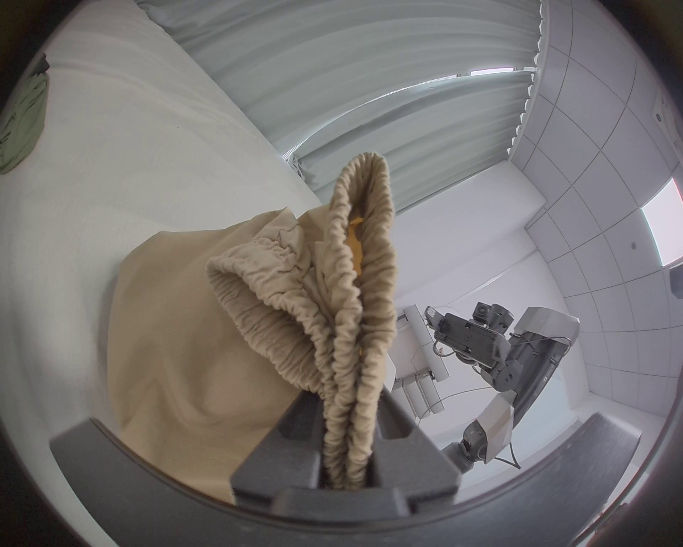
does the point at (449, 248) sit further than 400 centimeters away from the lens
No.

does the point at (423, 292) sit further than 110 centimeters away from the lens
Yes.

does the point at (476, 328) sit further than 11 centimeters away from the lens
Yes.

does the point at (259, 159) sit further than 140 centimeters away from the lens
No.

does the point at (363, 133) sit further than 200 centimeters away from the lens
No.

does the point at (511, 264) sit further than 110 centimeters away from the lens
Yes.

